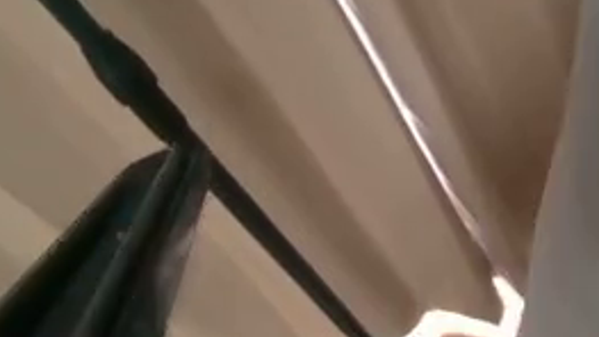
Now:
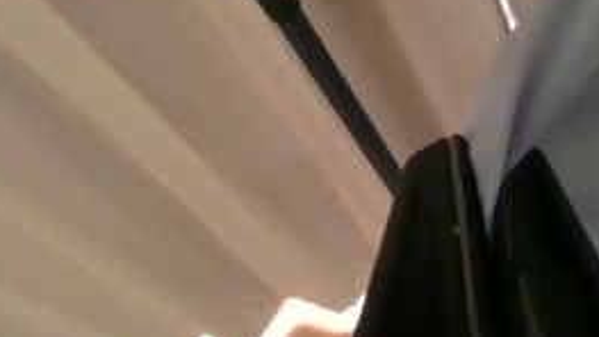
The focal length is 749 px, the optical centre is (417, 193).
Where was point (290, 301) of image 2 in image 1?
out of view
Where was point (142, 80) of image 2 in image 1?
[47, 206]
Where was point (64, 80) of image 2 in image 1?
out of view
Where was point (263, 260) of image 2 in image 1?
out of view
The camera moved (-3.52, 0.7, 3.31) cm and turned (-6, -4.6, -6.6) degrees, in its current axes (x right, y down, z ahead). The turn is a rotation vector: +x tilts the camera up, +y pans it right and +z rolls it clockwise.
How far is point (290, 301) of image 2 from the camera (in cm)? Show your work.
Same point in image 1: out of view, so can't triangulate
Depth ~ 127.3 cm
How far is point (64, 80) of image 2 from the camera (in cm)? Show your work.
Same point in image 1: out of view, so can't triangulate
Depth ~ 80.6 cm
